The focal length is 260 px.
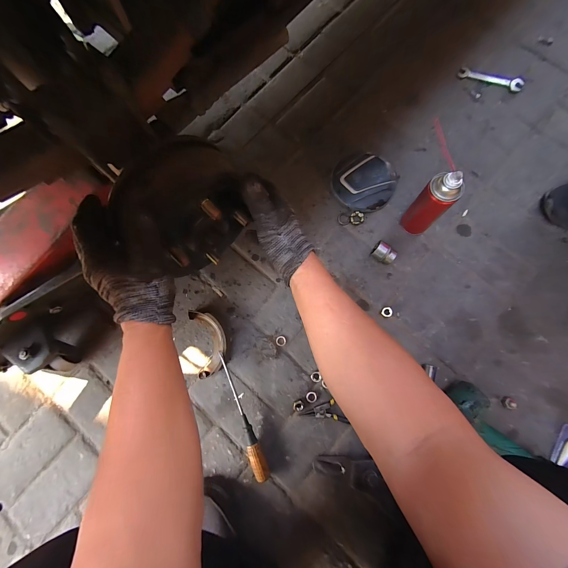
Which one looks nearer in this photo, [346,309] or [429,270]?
[346,309]

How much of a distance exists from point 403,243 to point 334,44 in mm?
570

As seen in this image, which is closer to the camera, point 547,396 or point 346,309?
point 346,309

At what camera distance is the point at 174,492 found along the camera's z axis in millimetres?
221

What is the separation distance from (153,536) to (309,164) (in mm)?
679

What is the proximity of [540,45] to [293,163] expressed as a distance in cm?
72.0

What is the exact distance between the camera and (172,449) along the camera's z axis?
0.234 metres

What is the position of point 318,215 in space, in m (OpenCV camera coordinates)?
(0.080, -0.161, 0.609)

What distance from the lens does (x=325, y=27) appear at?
0.704 m

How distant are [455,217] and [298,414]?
561 mm

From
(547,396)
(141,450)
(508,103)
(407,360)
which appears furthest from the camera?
(508,103)

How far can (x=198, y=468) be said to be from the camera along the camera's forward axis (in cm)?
24.8

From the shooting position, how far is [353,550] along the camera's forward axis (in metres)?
0.489

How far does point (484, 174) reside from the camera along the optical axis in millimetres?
596

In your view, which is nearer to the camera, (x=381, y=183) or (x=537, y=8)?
(x=381, y=183)

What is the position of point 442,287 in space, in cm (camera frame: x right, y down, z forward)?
(34.4, 0.8, 56.5)

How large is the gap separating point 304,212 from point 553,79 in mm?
729

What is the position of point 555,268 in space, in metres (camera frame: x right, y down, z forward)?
(0.598, -0.035, 0.573)

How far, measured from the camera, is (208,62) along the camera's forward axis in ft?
1.208

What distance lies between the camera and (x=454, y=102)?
649 millimetres

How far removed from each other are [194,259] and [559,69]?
3.372ft

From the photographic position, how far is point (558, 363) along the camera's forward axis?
0.536 m

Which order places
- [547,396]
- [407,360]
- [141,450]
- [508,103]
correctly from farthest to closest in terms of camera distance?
[508,103]
[547,396]
[407,360]
[141,450]
